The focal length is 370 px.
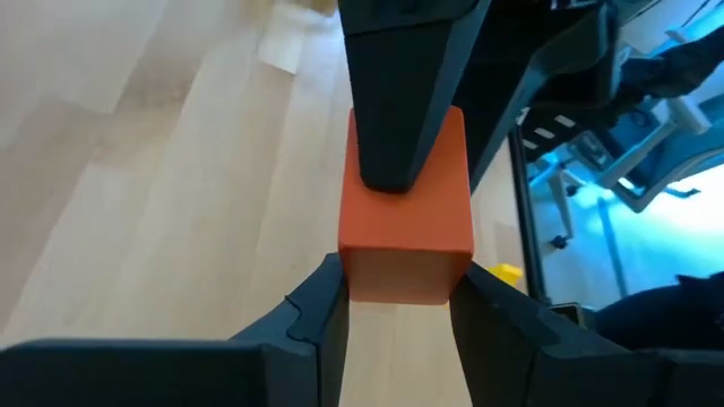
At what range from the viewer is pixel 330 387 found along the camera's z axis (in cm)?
7.5

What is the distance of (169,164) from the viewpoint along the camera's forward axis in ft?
1.020

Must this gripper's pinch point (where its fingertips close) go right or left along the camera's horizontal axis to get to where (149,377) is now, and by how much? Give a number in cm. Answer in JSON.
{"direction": "left", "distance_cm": 3.1}

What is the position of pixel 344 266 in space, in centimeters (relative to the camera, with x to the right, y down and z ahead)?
(-0.5, 1.4, 8.9)

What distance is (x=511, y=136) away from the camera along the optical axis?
1.922ft

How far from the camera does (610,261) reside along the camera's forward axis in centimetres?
220.3

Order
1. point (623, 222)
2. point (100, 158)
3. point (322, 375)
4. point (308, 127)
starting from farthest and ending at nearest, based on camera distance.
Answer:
point (623, 222)
point (308, 127)
point (100, 158)
point (322, 375)

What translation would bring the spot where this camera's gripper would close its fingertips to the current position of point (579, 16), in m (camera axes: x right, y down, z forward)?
(0.061, -0.082, 0.010)

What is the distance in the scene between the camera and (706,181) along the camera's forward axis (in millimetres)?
2427

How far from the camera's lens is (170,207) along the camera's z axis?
0.978 ft

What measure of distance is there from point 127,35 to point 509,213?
48.7 centimetres

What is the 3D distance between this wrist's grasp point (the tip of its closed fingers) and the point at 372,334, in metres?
0.254

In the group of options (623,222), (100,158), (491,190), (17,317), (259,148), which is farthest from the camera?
(623,222)

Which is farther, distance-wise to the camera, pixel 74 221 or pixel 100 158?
pixel 100 158

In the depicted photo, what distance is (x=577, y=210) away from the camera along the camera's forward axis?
2.262 metres

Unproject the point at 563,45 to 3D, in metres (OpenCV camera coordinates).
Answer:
(0.067, -0.054, 0.123)

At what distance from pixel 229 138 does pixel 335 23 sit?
9.47 inches

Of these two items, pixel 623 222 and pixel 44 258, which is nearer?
pixel 44 258

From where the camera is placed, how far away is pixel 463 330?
0.088m

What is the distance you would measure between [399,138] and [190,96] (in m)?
0.324

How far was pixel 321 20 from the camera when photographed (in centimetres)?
47.0

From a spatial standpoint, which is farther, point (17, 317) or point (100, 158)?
point (100, 158)

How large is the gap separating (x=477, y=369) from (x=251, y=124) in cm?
33.7

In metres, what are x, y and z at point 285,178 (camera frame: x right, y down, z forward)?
(-0.078, -0.029, 0.361)

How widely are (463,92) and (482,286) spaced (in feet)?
0.248

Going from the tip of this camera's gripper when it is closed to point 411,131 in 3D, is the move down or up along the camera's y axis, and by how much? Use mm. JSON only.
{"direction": "up", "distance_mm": 36}

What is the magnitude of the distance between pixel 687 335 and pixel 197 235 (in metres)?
0.630
